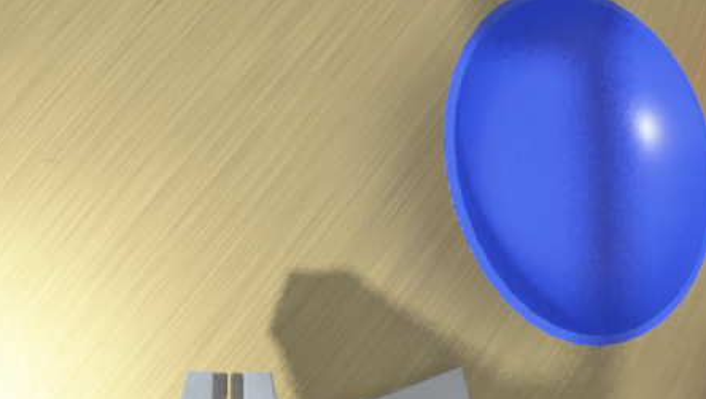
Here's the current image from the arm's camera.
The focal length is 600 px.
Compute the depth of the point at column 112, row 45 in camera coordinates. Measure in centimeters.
Its depth is about 16.8 cm.

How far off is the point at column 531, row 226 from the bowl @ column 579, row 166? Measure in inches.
Roughly 1.2 in in a straight line.

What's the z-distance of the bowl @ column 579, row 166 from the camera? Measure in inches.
Its depth is about 8.0 in.

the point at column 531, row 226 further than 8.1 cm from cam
yep

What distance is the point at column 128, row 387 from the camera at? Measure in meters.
Maybe 0.158 m.

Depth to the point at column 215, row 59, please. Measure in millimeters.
Somewhere near 176 mm.

